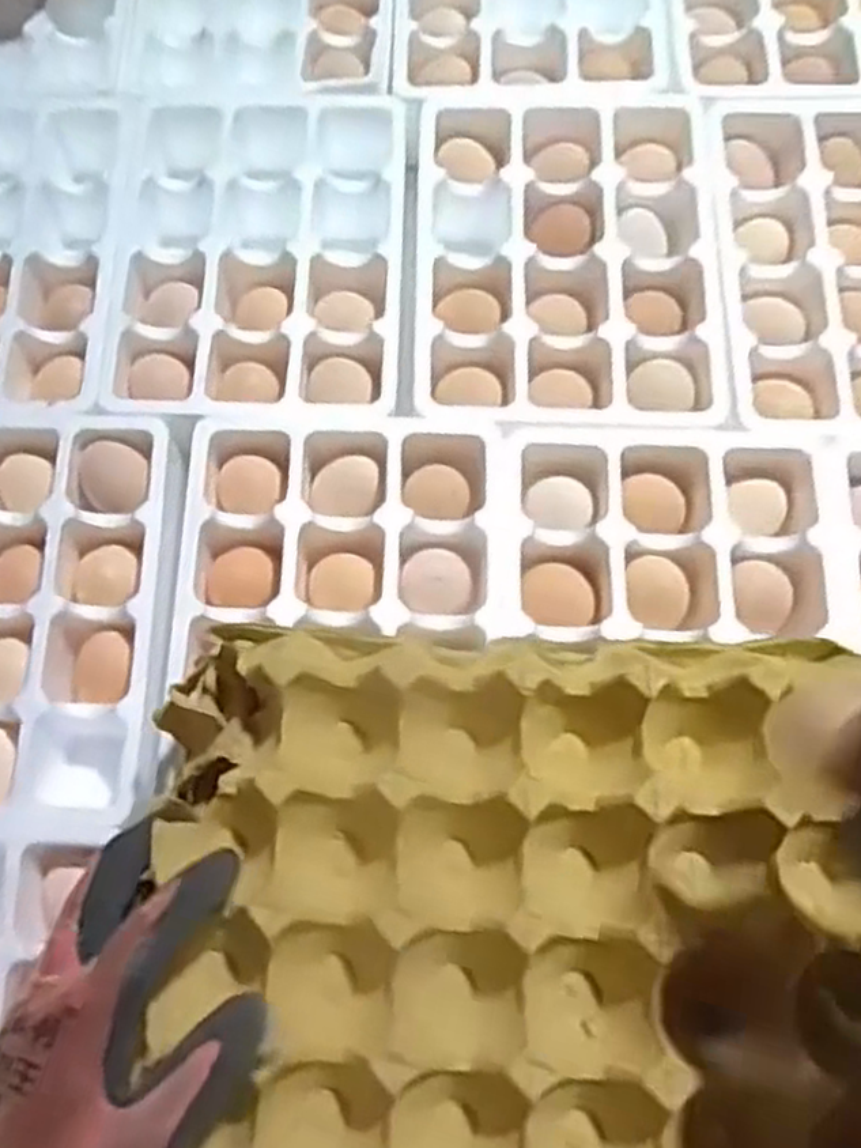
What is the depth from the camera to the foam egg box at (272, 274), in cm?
66.8
